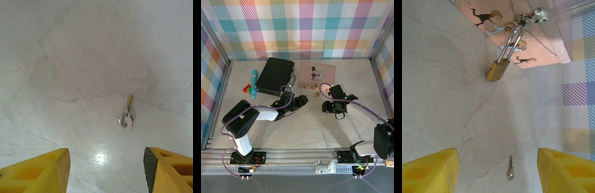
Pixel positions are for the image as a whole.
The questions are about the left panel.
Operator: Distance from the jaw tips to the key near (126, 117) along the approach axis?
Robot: 6.1 cm
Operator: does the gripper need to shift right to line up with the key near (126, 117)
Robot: yes
